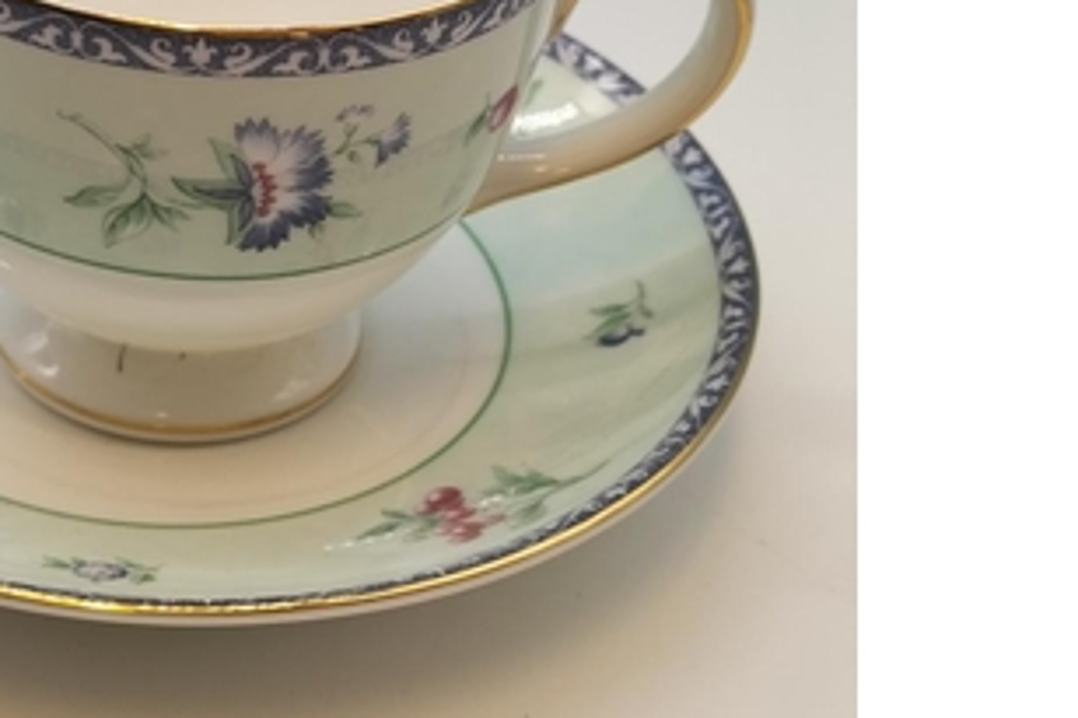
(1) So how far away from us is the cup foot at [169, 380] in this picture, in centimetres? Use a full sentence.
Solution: From where the picture was taken, the cup foot at [169, 380] is about 39 centimetres away.
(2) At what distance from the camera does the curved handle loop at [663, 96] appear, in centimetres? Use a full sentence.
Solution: In camera coordinates, the curved handle loop at [663, 96] has a depth of 39 centimetres.
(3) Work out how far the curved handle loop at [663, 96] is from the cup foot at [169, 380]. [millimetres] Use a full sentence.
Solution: distance from the curved handle loop at [663, 96] to the cup foot at [169, 380] is roughly 67 millimetres
